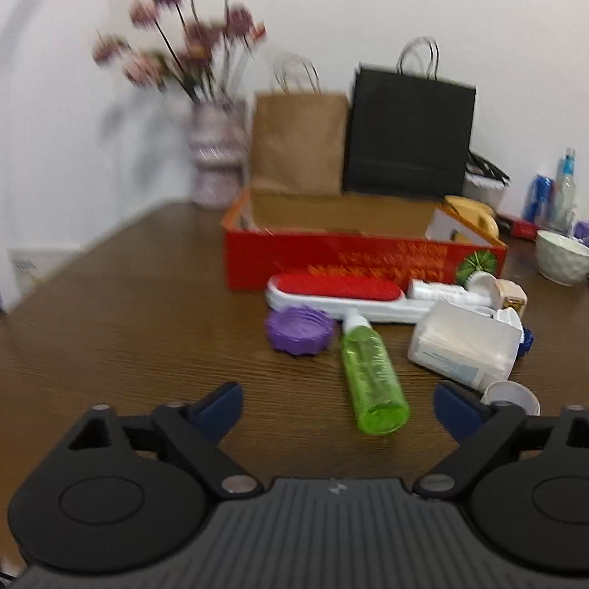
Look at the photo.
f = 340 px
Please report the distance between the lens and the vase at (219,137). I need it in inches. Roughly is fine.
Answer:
23 inches
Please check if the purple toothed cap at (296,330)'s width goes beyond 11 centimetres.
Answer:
no
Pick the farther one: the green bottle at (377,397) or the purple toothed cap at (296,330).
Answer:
the purple toothed cap
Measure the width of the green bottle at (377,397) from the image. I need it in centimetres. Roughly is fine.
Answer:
3 centimetres
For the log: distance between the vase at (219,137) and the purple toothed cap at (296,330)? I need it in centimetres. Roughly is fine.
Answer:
52 centimetres
